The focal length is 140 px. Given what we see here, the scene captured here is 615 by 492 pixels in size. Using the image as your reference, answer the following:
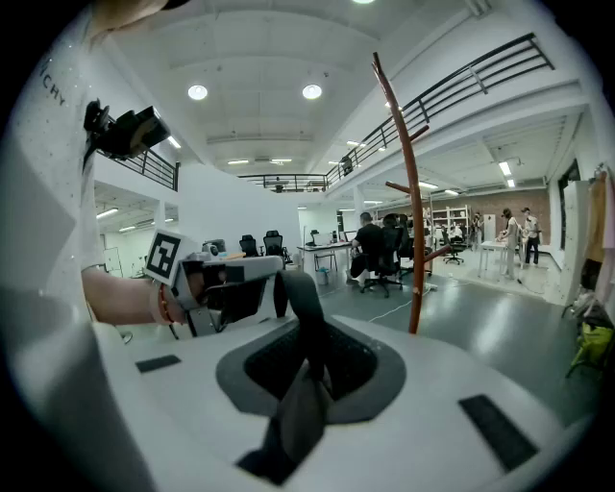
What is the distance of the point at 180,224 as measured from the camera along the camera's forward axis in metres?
3.209

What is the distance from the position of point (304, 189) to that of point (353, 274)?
166.80 inches

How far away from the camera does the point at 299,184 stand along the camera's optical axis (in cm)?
556.0

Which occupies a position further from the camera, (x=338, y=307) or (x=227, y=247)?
(x=227, y=247)

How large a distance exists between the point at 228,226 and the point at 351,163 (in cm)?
430.4

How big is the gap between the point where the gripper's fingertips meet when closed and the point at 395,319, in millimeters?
1677

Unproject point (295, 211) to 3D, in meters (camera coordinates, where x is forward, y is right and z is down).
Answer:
(4.596, -0.493, -1.023)

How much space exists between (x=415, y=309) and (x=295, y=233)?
4.281 meters

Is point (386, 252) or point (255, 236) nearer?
point (386, 252)

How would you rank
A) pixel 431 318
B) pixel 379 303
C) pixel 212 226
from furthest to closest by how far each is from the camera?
pixel 212 226
pixel 379 303
pixel 431 318

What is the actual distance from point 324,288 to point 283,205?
309.8 cm

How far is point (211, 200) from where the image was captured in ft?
11.796

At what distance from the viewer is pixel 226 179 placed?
380.1 centimetres

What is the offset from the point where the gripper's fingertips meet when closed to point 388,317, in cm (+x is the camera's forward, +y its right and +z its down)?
(125.5, 84.9, 74.9)

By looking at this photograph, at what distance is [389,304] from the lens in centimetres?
161.5

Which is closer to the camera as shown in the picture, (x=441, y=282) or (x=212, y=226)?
(x=441, y=282)

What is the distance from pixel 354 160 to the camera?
166.02 inches

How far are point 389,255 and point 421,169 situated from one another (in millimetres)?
3043

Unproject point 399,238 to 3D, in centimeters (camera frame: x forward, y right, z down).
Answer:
(183.8, 123.1, -6.7)

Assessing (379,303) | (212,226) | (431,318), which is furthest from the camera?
(212,226)

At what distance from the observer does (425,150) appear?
187.4 cm

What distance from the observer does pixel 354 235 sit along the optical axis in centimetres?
240.6

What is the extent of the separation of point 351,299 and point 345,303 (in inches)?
5.26

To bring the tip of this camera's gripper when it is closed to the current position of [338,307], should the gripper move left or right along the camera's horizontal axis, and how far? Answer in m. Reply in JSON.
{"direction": "right", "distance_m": 0.361}

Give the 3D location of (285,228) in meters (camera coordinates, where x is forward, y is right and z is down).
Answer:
(4.433, -0.771, -0.476)

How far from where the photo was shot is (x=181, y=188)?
3236 millimetres

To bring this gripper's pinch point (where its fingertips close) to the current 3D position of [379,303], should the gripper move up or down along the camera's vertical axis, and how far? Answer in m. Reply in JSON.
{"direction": "down", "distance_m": 0.712}
